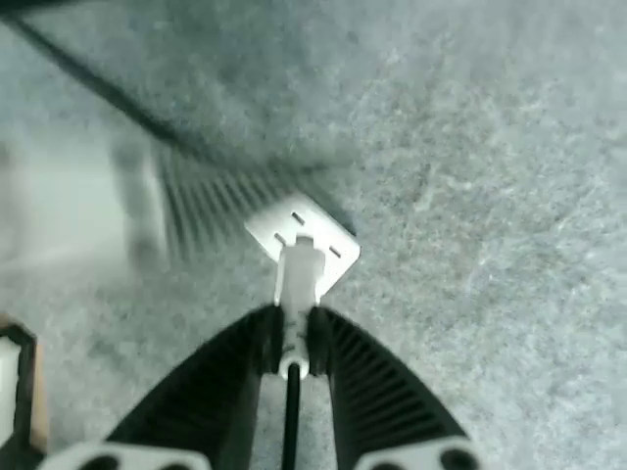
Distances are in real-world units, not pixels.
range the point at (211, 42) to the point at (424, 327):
16.9 cm
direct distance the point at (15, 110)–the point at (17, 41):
3.1 cm
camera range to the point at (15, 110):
20.4 cm
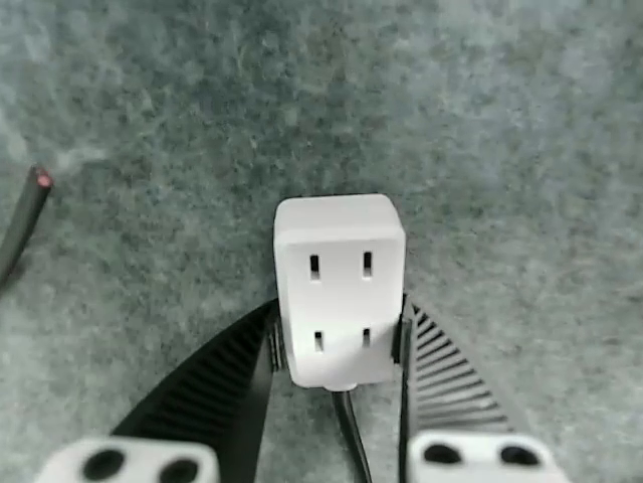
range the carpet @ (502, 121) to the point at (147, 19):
8.7 cm
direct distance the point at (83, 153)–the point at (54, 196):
1.5 cm
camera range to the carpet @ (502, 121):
11.2 cm
